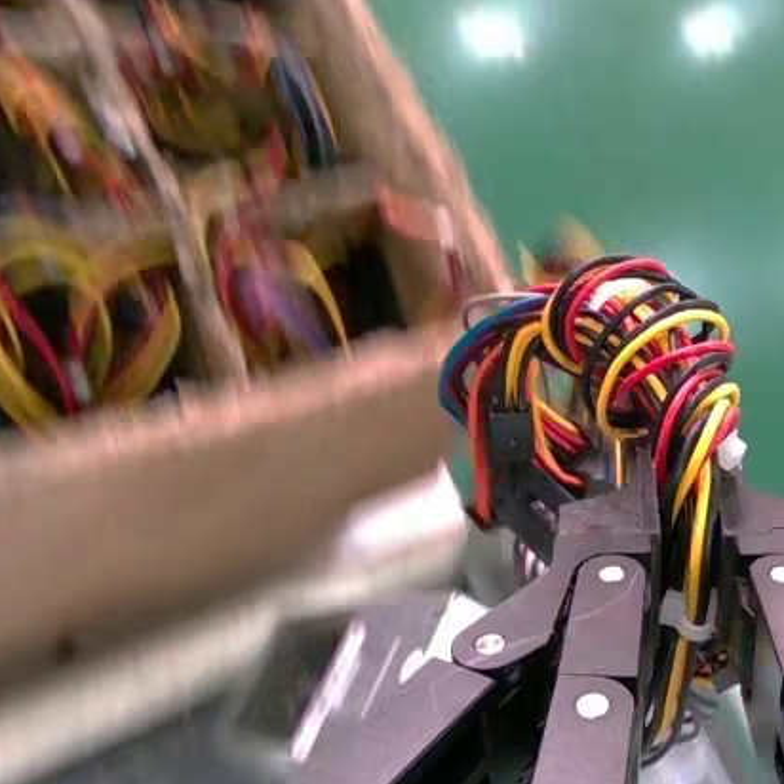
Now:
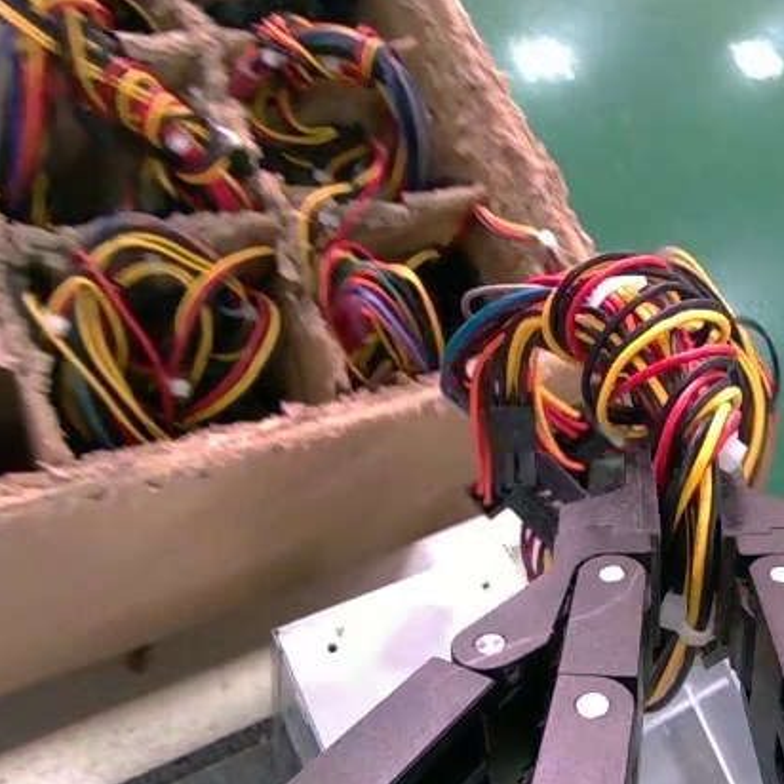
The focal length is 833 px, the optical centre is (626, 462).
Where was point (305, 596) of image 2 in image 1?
[225, 589]
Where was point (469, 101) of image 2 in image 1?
[374, 107]
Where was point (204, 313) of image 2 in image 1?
[104, 317]
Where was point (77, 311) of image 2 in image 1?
out of view
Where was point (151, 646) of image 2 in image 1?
[72, 639]
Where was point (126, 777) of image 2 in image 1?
[44, 769]
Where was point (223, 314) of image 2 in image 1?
[123, 317]
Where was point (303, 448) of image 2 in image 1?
[202, 450]
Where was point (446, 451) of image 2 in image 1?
[351, 448]
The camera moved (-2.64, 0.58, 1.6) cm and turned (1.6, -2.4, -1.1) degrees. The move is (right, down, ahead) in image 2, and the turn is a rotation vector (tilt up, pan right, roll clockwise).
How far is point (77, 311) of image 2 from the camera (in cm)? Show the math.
Same point in image 1: out of view, so can't triangulate
Depth by eye: about 25.4 cm
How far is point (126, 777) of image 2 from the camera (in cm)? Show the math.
Same point in image 1: (44, 769)
Lens distortion: small
Without the rotation = (44, 769) rotated by (-1.6, 2.4, 1.1) degrees = (83, 776)
Disparity in x = 83 - 126 = -43 px
Pixels from centre = 83 - 626 = -543 px
Depth = (focal length * move right - pixels from centre * move ahead) / disparity = (833 * (-2.64) - (-543) * 1.6) / (-43) = (-2199.12 - (-868.8)) / (-43) = -1330.32 / (-43) = 30.9 cm
